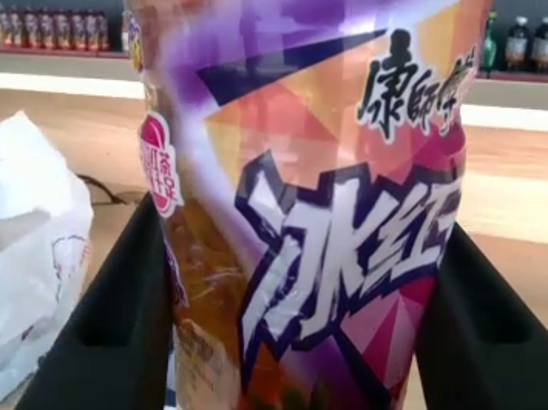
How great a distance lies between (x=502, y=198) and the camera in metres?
0.549

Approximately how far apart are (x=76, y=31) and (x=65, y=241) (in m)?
1.910

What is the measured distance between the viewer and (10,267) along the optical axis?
354 mm

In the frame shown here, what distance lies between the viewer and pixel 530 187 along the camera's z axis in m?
0.535

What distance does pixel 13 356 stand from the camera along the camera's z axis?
34.0 centimetres

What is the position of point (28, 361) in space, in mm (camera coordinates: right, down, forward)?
(-173, 111, 342)

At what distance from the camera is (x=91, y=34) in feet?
6.727

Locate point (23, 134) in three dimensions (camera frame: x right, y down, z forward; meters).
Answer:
(-0.234, -0.066, 0.458)

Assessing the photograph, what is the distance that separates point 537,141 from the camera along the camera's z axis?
0.512 meters

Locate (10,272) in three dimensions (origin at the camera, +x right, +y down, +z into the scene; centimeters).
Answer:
(-19.1, 4.9, 35.2)

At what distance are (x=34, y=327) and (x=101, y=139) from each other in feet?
1.217

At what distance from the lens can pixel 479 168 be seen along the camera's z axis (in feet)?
1.775

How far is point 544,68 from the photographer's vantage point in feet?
6.005

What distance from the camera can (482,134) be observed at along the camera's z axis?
0.525 m
